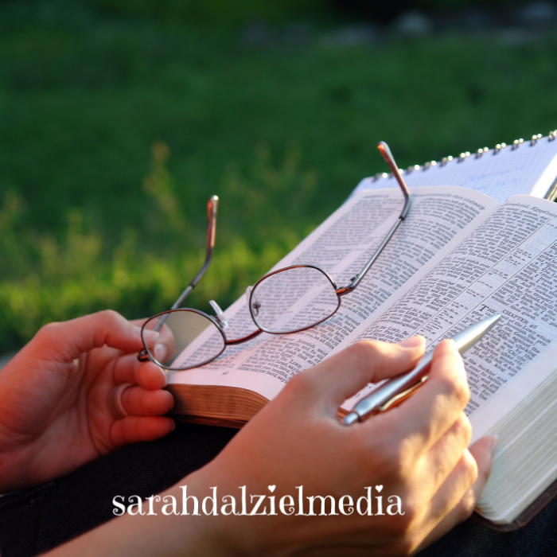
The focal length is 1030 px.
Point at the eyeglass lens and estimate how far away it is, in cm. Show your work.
Position in the image: (293, 300)
Opposite edges: (250, 310), (335, 289)
Size in pixels = √((335 - 250)² + (310 - 289)²) = 88 px
True size ≈ 5.0 cm
Distance = focal length · true size / size in pixels = 1030 · 5.0 / 88 = 58.5 cm
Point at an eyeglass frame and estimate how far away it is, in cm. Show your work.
Position in the image: (262, 329)
Opposite edges: (138, 356), (410, 198)
Size in pixels = √((410 - 138)² + (356 - 198)²) = 315 px
True size ≈ 18.4 cm
Distance = focal length · true size / size in pixels = 1030 · 18.4 / 315 = 60.2 cm
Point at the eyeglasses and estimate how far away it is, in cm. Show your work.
Position in the image: (264, 297)
Opposite edges: (140, 359), (410, 204)
Size in pixels = √((410 - 140)² + (359 - 204)²) = 311 px
True size ≈ 17.9 cm
Distance = focal length · true size / size in pixels = 1030 · 17.9 / 311 = 59.3 cm
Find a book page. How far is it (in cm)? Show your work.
Position in the image: (341, 264)
Opposite edges: (172, 381), (468, 190)
Size in pixels = √((468 - 172)² + (381 - 190)²) = 352 px
True size ≈ 19.1 cm
Distance = focal length · true size / size in pixels = 1030 · 19.1 / 352 = 55.9 cm
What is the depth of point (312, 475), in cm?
42.0
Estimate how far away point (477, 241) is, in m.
0.527
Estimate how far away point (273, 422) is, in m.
0.432
